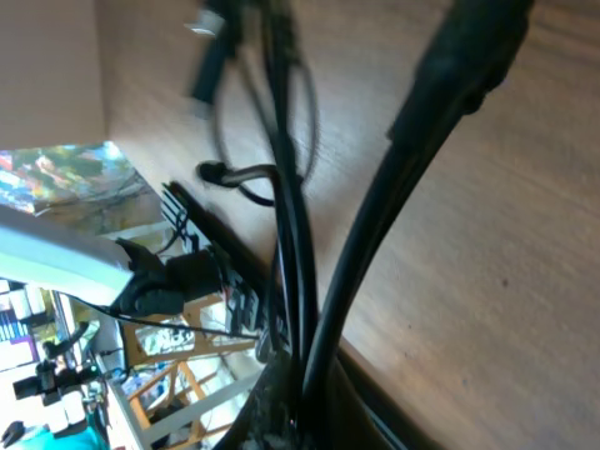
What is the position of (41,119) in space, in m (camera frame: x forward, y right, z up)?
(0.836, -0.526, 0.216)

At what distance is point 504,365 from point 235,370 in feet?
7.36

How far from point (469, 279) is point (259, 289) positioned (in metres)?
0.28

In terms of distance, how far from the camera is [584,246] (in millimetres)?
228

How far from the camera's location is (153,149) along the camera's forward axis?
2.370ft

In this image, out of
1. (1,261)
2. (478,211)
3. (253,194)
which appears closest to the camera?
(478,211)

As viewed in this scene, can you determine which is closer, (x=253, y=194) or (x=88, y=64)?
(x=253, y=194)

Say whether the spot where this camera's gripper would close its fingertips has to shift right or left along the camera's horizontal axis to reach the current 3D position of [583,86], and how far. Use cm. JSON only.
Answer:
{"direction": "right", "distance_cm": 15.0}

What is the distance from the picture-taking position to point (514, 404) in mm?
286

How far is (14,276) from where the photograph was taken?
0.38 meters

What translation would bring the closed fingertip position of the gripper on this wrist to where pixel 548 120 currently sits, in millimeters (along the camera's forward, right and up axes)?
(134, 141, 95)

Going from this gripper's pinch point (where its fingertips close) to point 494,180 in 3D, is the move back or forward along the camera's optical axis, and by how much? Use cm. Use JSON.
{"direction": "forward", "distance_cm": 16.6}

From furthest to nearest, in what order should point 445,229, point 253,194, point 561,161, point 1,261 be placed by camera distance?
point 253,194
point 1,261
point 445,229
point 561,161

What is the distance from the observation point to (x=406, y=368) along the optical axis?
361 mm

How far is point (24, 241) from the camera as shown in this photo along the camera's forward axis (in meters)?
0.37

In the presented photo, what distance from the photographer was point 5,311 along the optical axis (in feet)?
9.05

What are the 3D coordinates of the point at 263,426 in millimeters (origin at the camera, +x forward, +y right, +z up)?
(61, -5, -30)

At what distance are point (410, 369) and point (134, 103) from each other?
658 mm

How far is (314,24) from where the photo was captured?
0.35 m

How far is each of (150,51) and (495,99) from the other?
22.15 inches

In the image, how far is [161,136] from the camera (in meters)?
0.68

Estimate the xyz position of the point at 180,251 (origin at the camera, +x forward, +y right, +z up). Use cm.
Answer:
(62.4, -18.1, -4.1)

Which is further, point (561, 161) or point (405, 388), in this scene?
point (405, 388)

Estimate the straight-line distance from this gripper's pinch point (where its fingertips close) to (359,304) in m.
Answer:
0.30

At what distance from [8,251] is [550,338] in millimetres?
436

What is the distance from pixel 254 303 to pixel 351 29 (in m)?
0.32
